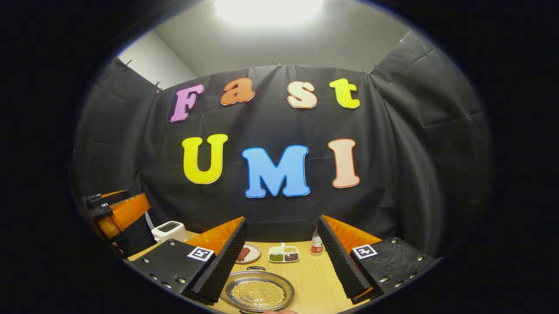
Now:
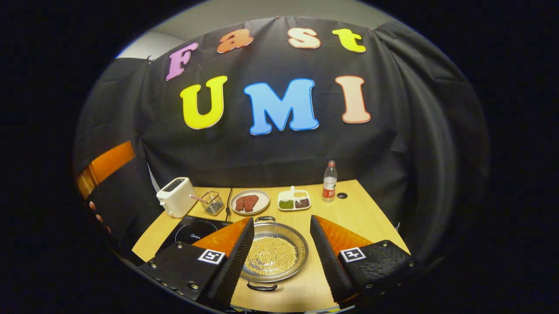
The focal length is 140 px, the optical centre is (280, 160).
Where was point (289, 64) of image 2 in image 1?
[286, 127]
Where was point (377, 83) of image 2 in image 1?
[368, 142]
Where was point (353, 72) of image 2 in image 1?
[346, 134]
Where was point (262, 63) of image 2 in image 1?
[261, 127]
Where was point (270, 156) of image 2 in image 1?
[262, 217]
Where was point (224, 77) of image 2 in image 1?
[225, 136]
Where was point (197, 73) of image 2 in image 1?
[200, 123]
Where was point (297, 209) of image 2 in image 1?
[286, 262]
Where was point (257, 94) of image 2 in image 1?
[254, 159]
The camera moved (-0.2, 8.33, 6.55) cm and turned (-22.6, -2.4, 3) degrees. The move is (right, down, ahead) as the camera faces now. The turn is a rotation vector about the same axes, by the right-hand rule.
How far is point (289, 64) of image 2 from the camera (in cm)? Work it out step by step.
In image 1: (286, 127)
Lens distortion: too large to triangulate
Depth ≈ 54.4 cm
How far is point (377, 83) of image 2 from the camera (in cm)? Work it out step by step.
In image 1: (368, 142)
Lens distortion: too large to triangulate
Depth ≈ 53.5 cm
